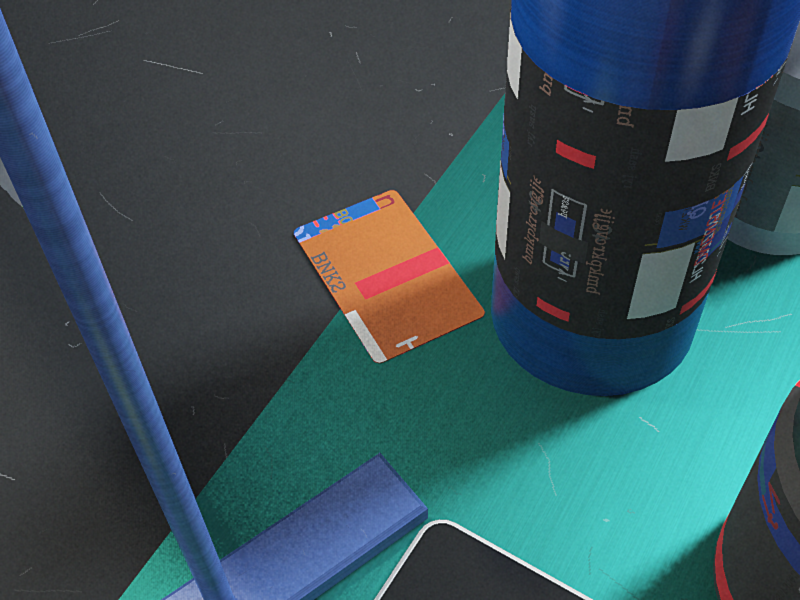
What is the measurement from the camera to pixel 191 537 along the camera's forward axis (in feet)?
1.031

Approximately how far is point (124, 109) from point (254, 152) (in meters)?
0.078

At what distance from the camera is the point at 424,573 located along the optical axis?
14.78 inches

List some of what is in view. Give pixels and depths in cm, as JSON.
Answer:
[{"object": "card", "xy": [388, 276], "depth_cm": 46.9}]

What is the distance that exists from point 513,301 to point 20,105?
26.0 centimetres

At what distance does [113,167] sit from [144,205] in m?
0.032

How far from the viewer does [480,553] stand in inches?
14.94

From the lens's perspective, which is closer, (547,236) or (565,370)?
(547,236)

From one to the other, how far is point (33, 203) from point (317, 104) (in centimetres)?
35.6

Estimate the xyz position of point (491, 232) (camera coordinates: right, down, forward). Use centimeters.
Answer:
(4.2, -3.1, 48.4)

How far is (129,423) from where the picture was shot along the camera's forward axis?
261 mm

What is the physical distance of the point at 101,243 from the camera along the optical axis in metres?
0.488

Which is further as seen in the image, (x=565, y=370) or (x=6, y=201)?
(x=6, y=201)

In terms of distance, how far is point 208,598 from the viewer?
1.153 feet

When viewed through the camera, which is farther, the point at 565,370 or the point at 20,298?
the point at 20,298

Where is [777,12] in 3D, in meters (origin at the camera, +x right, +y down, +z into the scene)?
(0.104, -0.079, 0.288)

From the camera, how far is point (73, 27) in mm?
587

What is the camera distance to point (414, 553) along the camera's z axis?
380 mm
